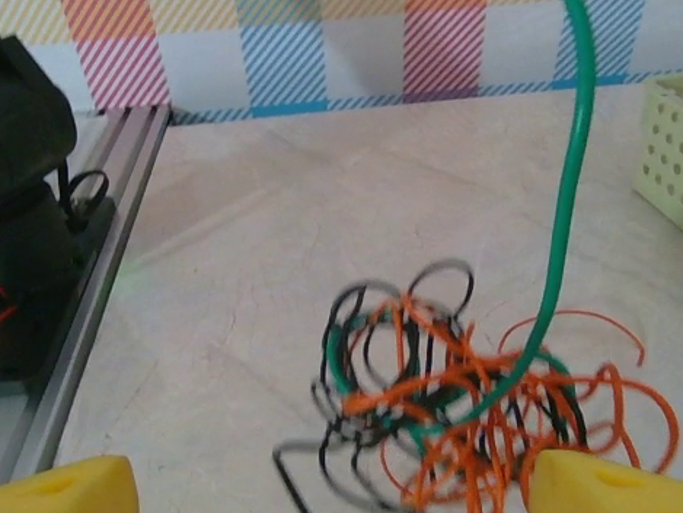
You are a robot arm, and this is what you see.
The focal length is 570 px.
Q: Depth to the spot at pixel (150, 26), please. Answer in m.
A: 0.587 m.
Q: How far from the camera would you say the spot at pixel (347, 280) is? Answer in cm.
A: 37.1 cm.
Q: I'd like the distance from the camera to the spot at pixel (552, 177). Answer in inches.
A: 18.2 in.
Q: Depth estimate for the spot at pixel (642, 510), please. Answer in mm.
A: 71 mm.
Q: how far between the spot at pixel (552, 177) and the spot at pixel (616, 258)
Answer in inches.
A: 4.3 in.
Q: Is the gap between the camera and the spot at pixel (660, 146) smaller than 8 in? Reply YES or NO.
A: NO.
